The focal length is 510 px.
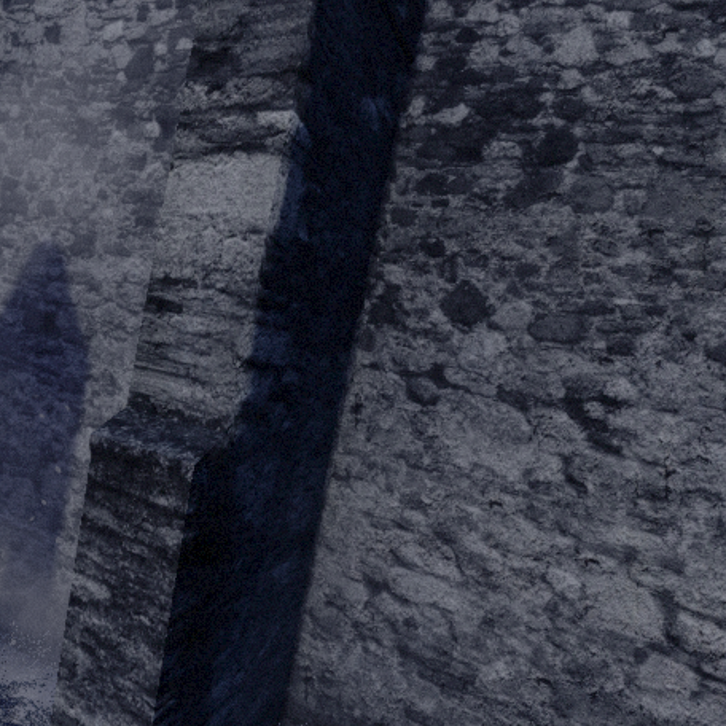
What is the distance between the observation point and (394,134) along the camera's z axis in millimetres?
3286

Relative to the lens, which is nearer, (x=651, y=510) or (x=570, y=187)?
(x=651, y=510)

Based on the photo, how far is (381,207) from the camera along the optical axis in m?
3.30

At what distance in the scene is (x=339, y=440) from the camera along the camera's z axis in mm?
3275

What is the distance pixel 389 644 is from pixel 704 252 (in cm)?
283

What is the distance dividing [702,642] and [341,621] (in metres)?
2.00

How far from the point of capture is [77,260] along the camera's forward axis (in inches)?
171

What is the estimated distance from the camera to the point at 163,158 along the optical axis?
4.07 meters

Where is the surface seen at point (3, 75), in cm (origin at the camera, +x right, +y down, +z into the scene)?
(-319, -256, 490)

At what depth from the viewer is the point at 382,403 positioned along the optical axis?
3179 millimetres

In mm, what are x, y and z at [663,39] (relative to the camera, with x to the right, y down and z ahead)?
(1615, -1729, 2716)

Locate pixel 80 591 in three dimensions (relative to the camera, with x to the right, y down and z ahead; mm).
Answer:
(-1299, 1064, 2397)

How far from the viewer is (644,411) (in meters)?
2.59

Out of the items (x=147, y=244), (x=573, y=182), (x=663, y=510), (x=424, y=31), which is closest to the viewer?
(x=663, y=510)

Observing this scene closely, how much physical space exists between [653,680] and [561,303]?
6.65 ft

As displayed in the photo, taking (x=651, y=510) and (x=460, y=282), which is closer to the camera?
(x=651, y=510)

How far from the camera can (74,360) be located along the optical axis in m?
4.27

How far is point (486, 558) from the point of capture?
112 inches

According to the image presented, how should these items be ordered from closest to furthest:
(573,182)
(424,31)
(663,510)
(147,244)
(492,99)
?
(663,510)
(573,182)
(492,99)
(424,31)
(147,244)

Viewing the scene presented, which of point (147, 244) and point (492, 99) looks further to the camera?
point (147, 244)

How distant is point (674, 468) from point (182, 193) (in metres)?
2.80

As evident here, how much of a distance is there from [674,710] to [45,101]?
627cm

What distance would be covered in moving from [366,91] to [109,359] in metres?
2.78
